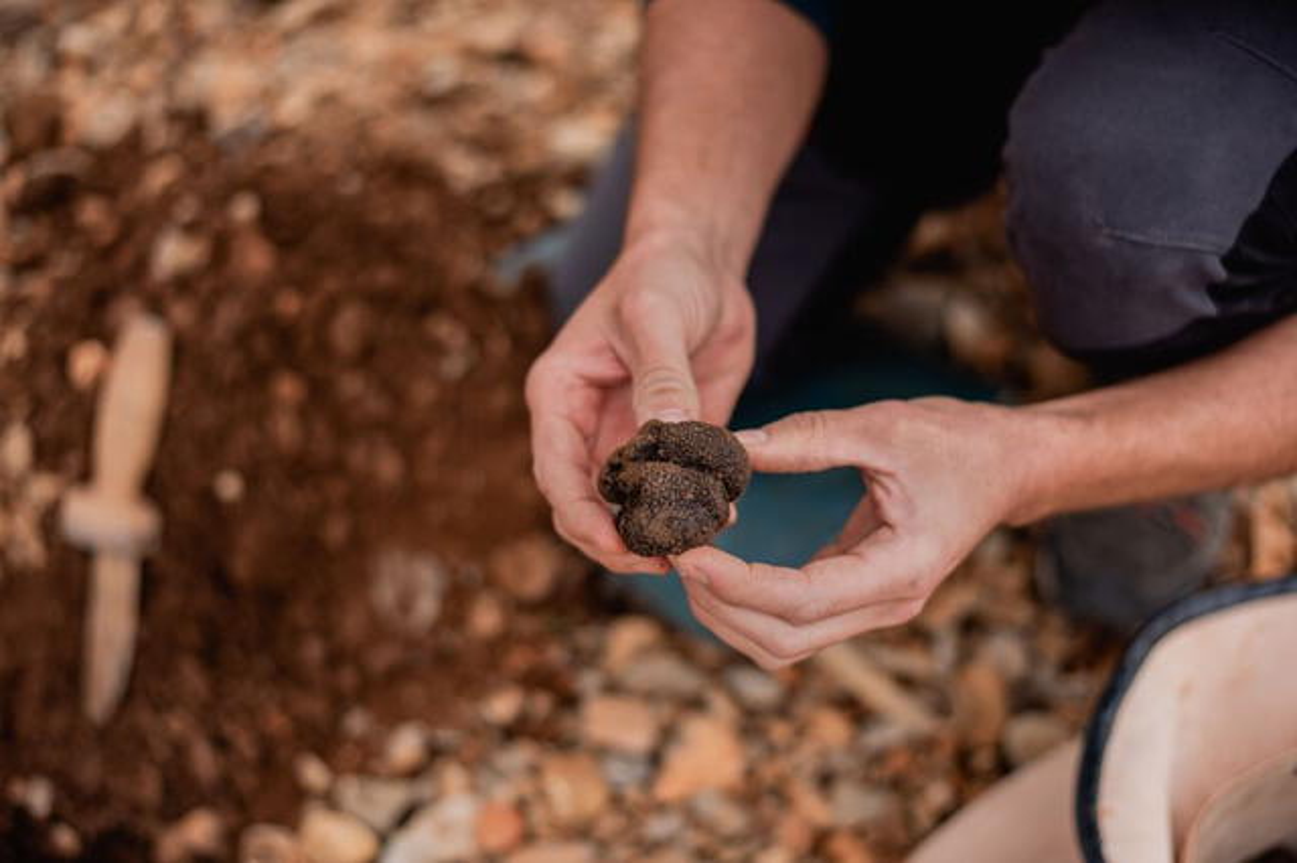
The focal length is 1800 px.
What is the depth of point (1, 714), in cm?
97.2
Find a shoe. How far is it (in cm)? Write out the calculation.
Position in the image: (1131, 558)
Edge pixels: (1038, 586), (1231, 527)
Span in pixels = sqrt((1231 - 1038)^2 + (586 - 527)^2) = 202 px
Real span ≈ 11.2 cm
Depth = focal length * real span / span in pixels = 1800 * 11.2 / 202 = 99.8 cm
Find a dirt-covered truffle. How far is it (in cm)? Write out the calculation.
Position in the image: (673, 485)
Edge pixels: (617, 527), (736, 440)
Span in pixels = sqrt((736 - 617)^2 + (527 - 440)^2) = 147 px
Real span ≈ 6.0 cm
Depth = focal length * real span / span in pixels = 1800 * 6.0 / 147 = 73.5 cm
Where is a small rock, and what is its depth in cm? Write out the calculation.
Position in the image: (700, 760)
Edge pixels: (655, 797), (734, 732)
Span in pixels = sqrt((734 - 655)^2 + (797 - 732)^2) = 102 px
Real span ≈ 5.5 cm
Depth = focal length * real span / span in pixels = 1800 * 5.5 / 102 = 97.1 cm
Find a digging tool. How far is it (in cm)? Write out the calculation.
Position in the image: (118, 509)
Edge pixels: (98, 724), (138, 315)
Span in pixels = sqrt((138 - 98)^2 + (724 - 315)^2) = 411 px
Real span ≈ 22.6 cm
Depth = focal length * real span / span in pixels = 1800 * 22.6 / 411 = 99.0 cm
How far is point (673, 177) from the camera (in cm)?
88.2
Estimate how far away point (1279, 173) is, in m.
0.785
